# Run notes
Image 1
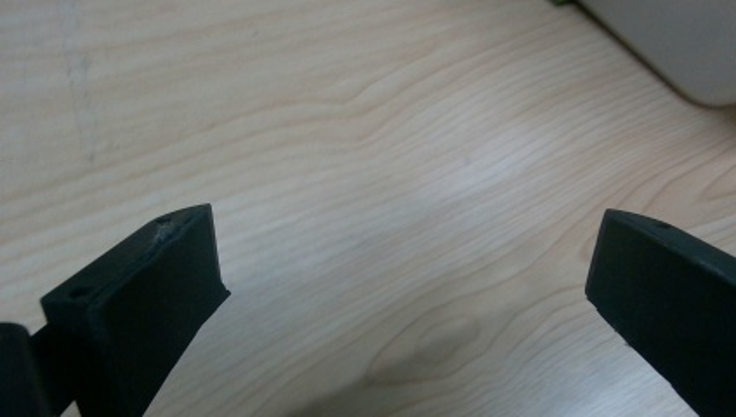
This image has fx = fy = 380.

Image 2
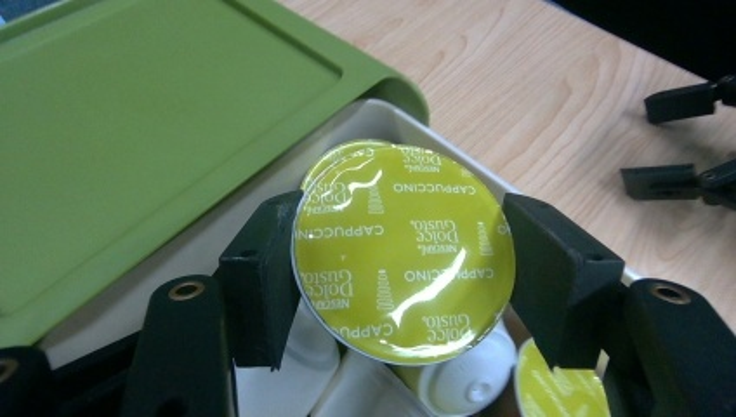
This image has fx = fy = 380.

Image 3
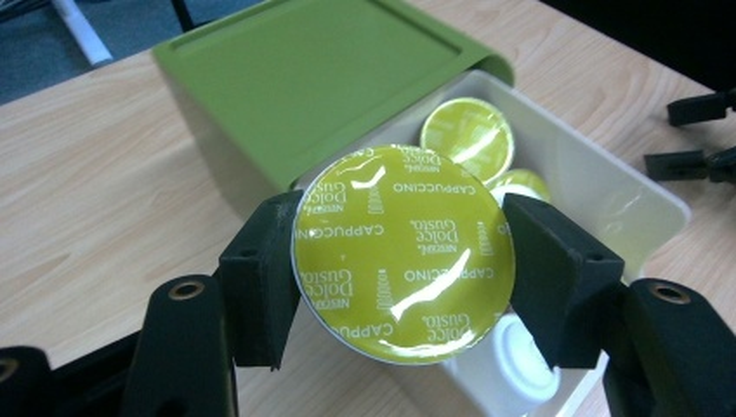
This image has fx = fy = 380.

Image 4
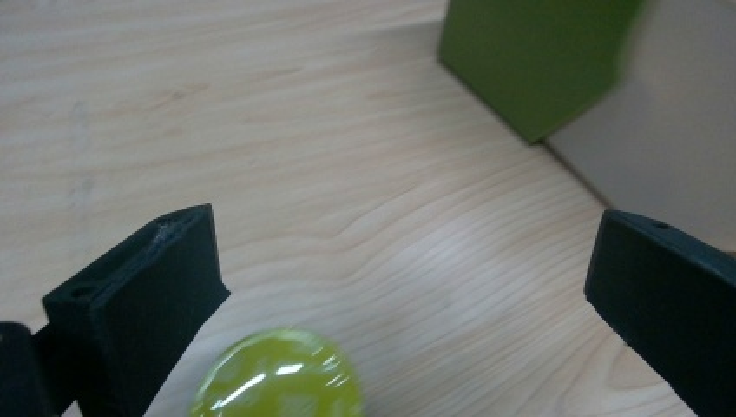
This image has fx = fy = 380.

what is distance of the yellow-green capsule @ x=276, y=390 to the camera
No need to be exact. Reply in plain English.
The distance between the lens and the yellow-green capsule @ x=276, y=390 is 118 mm.
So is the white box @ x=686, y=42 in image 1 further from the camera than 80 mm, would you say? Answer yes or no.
Yes.
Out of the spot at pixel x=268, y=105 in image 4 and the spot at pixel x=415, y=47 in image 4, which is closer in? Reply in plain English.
Of the spot at pixel x=268, y=105 in image 4 and the spot at pixel x=415, y=47 in image 4, the lower depth value goes to the spot at pixel x=268, y=105 in image 4.
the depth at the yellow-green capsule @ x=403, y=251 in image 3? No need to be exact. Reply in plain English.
Looking through the camera, the yellow-green capsule @ x=403, y=251 in image 3 is about 77 mm away.
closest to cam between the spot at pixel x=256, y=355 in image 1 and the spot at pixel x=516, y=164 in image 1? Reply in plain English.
Checking the spot at pixel x=256, y=355 in image 1 against the spot at pixel x=516, y=164 in image 1, the one with less depth is the spot at pixel x=256, y=355 in image 1.
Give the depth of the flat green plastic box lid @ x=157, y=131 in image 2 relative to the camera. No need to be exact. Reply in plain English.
Relative to the camera, the flat green plastic box lid @ x=157, y=131 in image 2 sits at a depth of 120 mm.
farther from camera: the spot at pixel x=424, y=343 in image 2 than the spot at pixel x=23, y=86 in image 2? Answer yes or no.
No.
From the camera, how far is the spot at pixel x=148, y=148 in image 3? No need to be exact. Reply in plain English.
The spot at pixel x=148, y=148 in image 3 has a depth from the camera of 324 mm.
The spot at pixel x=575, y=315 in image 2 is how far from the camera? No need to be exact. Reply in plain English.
The spot at pixel x=575, y=315 in image 2 is at a depth of 72 mm.
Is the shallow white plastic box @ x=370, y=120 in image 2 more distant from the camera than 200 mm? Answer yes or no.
No.
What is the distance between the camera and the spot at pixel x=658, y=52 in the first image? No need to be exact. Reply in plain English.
Looking through the camera, the spot at pixel x=658, y=52 in the first image is about 194 mm away.
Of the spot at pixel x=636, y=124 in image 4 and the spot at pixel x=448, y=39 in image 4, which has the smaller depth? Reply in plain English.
Of the spot at pixel x=636, y=124 in image 4 and the spot at pixel x=448, y=39 in image 4, the camera is closer to the spot at pixel x=636, y=124 in image 4.
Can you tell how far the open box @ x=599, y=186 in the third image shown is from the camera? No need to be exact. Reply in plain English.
The camera sees the open box @ x=599, y=186 in the third image shown at a depth of 195 mm.
